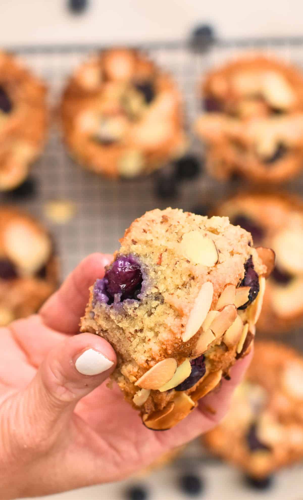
lens-to-blueberry muffin @ column 178, row 308 distance ... 20.8 cm
width of the blueberry muffin @ column 178, row 308 in scene ... 6.4 cm
the scattered blueberry @ column 250, row 282 longest visible dimension ... 1.6 cm
the sliced almond @ column 199, row 311 depth ... 20.6 cm
